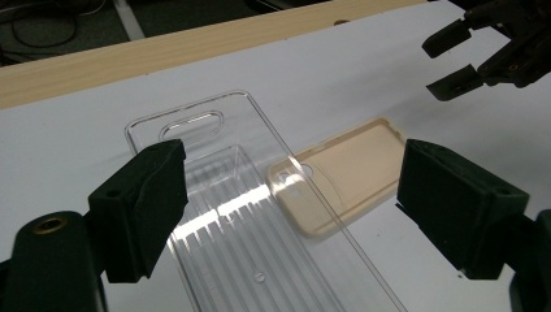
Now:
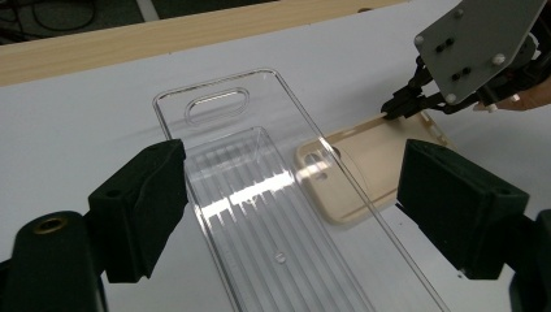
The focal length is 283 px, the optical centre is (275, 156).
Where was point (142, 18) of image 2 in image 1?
[125, 32]
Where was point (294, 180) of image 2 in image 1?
[270, 194]
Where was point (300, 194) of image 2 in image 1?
[276, 208]
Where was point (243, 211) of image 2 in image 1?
[220, 227]
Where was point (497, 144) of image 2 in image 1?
[465, 151]
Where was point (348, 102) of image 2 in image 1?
[323, 115]
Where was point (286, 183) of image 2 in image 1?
[262, 198]
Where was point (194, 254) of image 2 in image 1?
[172, 274]
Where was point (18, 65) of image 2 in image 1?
out of view
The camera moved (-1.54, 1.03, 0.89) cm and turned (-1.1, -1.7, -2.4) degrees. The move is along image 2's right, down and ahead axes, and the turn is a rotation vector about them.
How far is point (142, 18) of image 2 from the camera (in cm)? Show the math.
In image 1: (125, 32)
Lens distortion: small
Corrected for the turn = (125, 32) rotated by (1.1, 1.7, 2.4) degrees = (140, 21)
Parallax in y = 21 - 18 = 3 px, too small to triangulate
Depth by eye ≈ 131.4 cm
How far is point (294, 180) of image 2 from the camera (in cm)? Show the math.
In image 1: (270, 194)
Lens distortion: small
Corrected for the turn = (270, 194) rotated by (1.1, 1.7, 2.4) degrees = (277, 188)
Parallax in x = 277 - 294 = -17 px
Pixels from centre = 277 - 275 = 2 px
Depth = (focal length · move right - pixels from centre · move ahead) / parallax = (283 · (-1.54) - 2 · 0.89) / (-17) = (-435.82 - 1.78) / (-17) = -437.6 / (-17) = 25.7 cm
